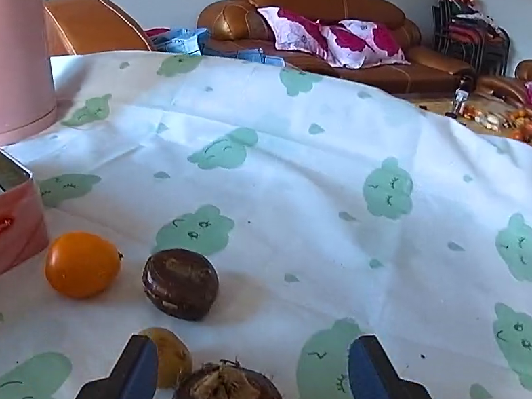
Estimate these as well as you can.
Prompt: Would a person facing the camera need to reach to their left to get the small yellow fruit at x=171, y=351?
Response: No

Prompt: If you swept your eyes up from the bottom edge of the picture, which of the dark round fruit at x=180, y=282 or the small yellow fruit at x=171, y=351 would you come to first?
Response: The small yellow fruit

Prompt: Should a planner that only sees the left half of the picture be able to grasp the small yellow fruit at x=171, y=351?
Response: Yes

